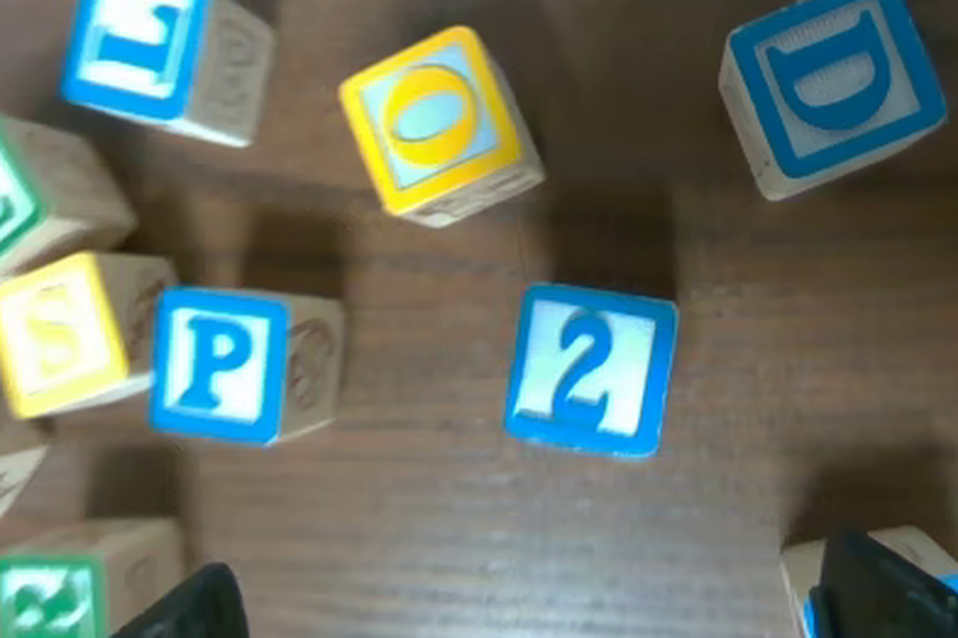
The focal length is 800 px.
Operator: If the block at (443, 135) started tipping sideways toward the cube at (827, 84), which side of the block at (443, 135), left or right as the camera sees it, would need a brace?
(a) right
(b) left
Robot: (a) right
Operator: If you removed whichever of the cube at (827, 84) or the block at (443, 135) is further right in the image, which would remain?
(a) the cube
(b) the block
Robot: (b) the block
